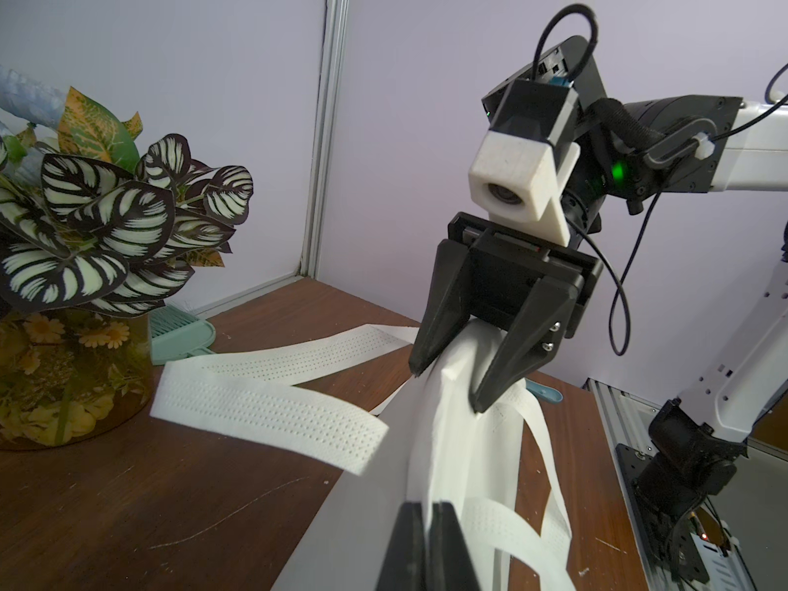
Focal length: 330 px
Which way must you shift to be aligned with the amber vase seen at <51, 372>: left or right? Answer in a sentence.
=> Measured against the claw, the amber vase seen at <51, 372> lies left.
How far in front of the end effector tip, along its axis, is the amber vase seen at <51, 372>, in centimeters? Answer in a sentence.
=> Ignoring sideways offset, the amber vase seen at <51, 372> is ahead of the fingertips along the gripper's axis by 17.9 centimeters.
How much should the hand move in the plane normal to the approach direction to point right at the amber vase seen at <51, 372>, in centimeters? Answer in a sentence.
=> To center the amber vase seen at <51, 372> on the tool axis, the gripper moves 33.1 centimeters to the left and 7.9 centimeters down.
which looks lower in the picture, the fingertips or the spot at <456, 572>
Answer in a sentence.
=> The spot at <456, 572> is lower in the picture.
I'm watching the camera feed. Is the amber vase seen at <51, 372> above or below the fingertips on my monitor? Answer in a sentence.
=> In the photo, the amber vase seen at <51, 372> is above the fingertips.
